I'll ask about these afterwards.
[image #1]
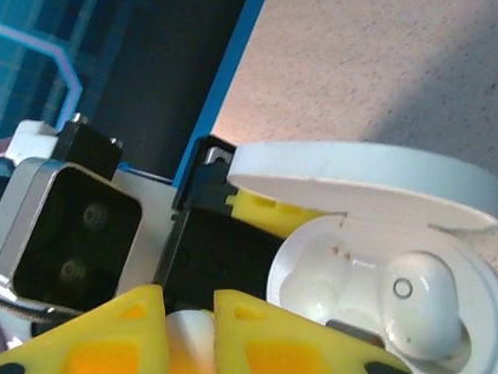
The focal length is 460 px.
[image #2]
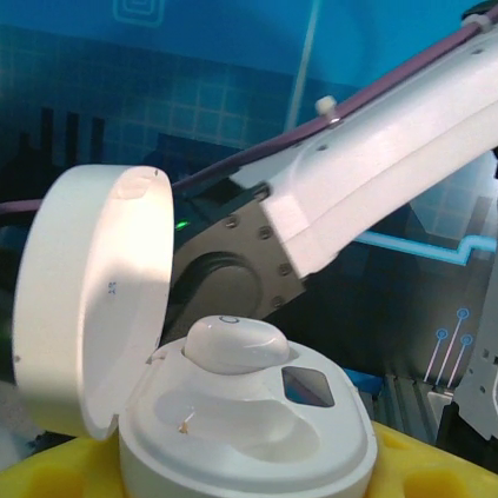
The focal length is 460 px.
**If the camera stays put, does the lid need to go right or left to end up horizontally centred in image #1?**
left

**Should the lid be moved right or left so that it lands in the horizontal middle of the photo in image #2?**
right

